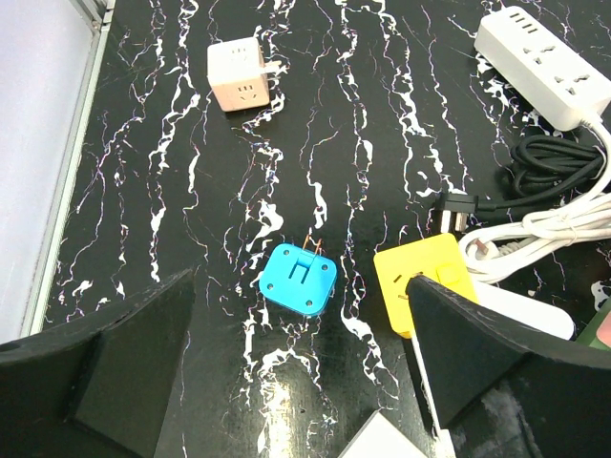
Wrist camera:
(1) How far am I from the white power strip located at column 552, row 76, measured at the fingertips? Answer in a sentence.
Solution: The Euclidean distance from the gripper fingertips to the white power strip located at column 552, row 76 is 36.4cm.
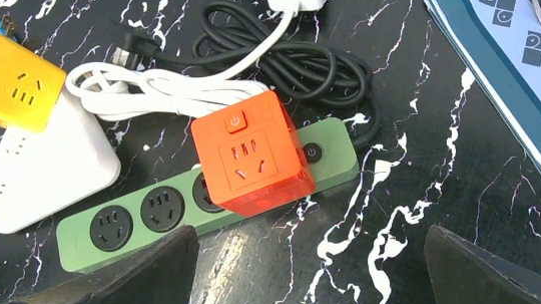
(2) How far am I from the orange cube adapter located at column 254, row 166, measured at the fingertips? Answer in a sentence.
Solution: The Euclidean distance from the gripper fingertips to the orange cube adapter located at column 254, row 166 is 10.0cm.
